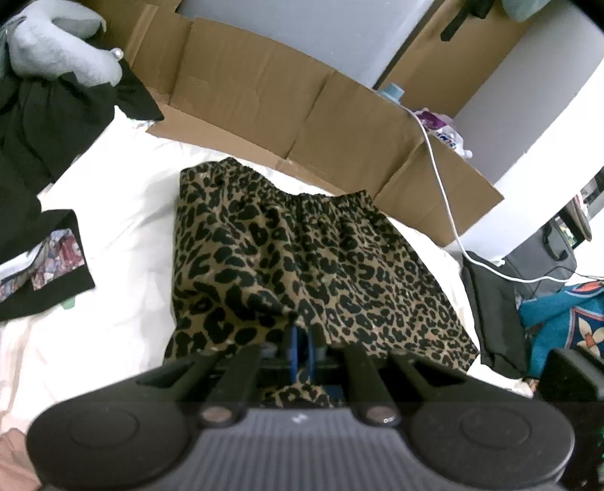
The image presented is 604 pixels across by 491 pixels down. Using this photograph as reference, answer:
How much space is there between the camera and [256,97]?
451 millimetres

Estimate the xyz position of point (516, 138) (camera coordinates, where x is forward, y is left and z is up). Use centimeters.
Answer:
(46.0, -51.3, 29.3)

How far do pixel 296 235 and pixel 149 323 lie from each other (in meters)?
0.224

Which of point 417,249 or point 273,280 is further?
point 417,249

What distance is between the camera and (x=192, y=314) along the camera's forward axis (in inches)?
9.47

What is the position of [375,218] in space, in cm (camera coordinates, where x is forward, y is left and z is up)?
(50.3, -14.2, 8.1)

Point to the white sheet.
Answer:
(125, 227)

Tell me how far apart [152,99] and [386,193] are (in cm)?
51.9

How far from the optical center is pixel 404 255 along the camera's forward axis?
48.8 cm

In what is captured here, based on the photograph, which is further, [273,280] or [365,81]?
[365,81]

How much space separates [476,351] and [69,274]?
612 mm

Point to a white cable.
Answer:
[439, 182]

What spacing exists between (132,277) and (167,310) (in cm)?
6.3

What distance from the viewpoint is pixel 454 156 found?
1.530ft

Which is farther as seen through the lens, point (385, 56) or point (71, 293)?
point (385, 56)

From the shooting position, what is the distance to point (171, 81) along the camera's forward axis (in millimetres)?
461

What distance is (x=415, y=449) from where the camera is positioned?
0.044m

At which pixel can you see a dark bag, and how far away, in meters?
[495,314], 0.516 meters

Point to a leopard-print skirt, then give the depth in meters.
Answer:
[302,257], 0.368 meters

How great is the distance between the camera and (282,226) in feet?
1.187

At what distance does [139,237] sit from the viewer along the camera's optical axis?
1.084 ft
